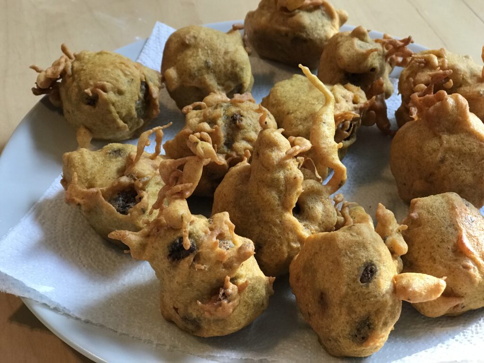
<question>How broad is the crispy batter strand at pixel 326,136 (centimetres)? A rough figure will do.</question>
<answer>1 cm</answer>
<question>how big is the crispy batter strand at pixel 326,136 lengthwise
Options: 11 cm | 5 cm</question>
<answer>5 cm</answer>
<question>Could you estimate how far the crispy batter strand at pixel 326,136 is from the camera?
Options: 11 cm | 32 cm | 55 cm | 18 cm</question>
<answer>32 cm</answer>
